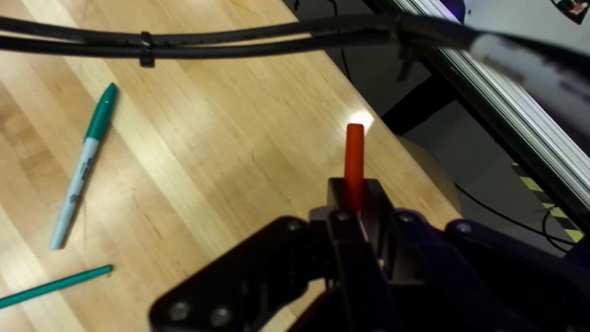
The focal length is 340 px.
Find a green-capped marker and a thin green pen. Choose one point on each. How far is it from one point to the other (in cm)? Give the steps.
Green-capped marker: at (83, 166), depth ≈ 28.4 cm
Thin green pen: at (55, 286), depth ≈ 26.5 cm
Gap across the image ≈ 9.5 cm
Depth gap = 28.4 − 26.5 = 1.9 cm
Straight-line distance = √(gap across the image² + depth gap²) = √(9.5² + 1.9²) = 9.7 cm
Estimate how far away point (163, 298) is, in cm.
8.5
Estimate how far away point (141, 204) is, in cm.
29.2
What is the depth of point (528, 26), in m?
0.385
